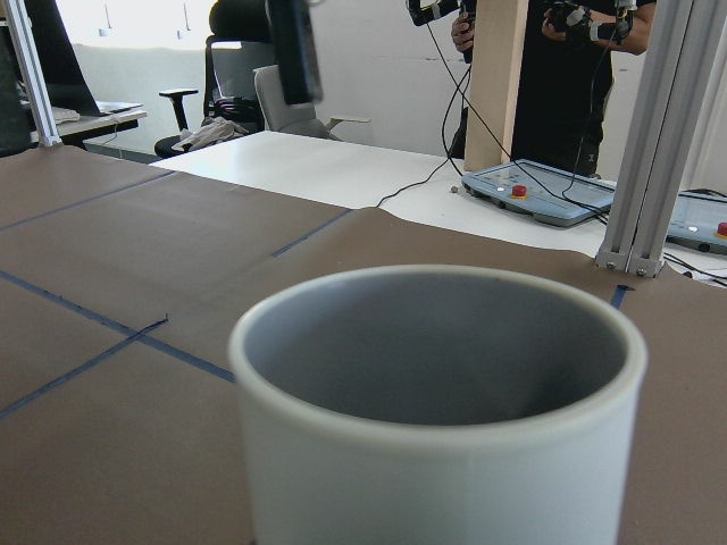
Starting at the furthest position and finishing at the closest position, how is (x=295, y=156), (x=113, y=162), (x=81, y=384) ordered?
(x=295, y=156) > (x=113, y=162) > (x=81, y=384)

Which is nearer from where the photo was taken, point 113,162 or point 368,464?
point 368,464

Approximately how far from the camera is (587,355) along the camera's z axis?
13.0cm

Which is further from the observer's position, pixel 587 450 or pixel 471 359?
pixel 471 359

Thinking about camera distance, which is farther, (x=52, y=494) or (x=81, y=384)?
(x=81, y=384)

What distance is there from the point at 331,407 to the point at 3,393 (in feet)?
1.45

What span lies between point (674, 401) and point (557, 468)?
16.32 inches

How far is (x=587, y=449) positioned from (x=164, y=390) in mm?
424

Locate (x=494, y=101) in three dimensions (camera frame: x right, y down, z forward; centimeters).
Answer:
(30.4, -39.7, 123.2)

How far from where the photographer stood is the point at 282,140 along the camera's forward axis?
5.347ft

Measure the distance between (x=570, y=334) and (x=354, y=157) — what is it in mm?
1371

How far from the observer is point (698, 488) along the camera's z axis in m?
0.36

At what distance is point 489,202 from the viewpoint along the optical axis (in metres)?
1.13

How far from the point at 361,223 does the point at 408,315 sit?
2.108ft

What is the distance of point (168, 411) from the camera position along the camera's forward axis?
0.43m

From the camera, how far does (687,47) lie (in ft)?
1.62

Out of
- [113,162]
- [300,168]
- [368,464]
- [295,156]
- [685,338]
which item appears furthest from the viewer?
[295,156]

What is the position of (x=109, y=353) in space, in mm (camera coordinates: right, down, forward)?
(-246, 80, 505)

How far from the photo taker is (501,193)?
1.09 m

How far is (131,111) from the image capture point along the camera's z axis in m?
2.01

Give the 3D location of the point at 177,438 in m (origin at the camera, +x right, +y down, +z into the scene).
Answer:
(-0.145, 0.130, 0.406)

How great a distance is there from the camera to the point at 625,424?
12.0 centimetres

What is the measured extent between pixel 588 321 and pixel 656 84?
495 mm
